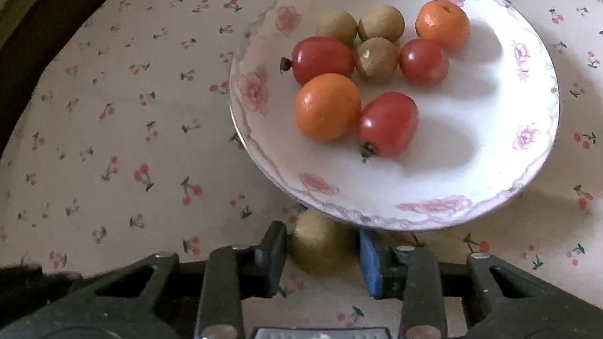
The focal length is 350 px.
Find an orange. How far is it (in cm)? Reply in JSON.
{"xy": [329, 103], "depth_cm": 16.8}
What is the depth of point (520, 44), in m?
0.183
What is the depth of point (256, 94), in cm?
18.8
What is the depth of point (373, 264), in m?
0.104
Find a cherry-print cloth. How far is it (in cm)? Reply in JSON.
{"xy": [124, 160], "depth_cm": 20.6}
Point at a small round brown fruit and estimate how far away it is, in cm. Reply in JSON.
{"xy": [375, 54], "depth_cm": 18.5}
